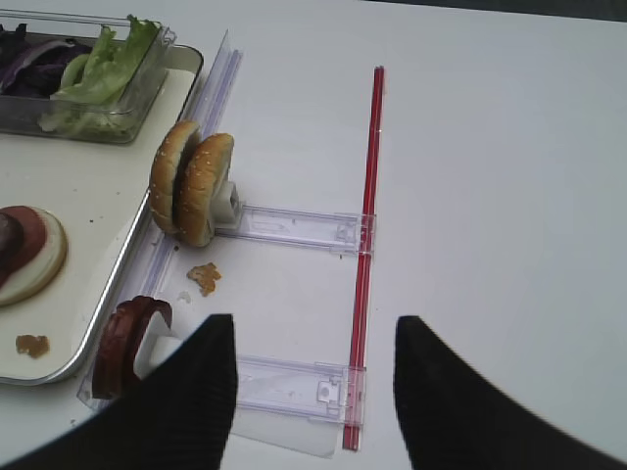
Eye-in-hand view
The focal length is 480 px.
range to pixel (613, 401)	32.9 centimeters
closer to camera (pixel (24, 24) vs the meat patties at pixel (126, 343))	The meat patties at pixel (126, 343)
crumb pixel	(205, 277)
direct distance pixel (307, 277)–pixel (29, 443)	21.3 centimeters
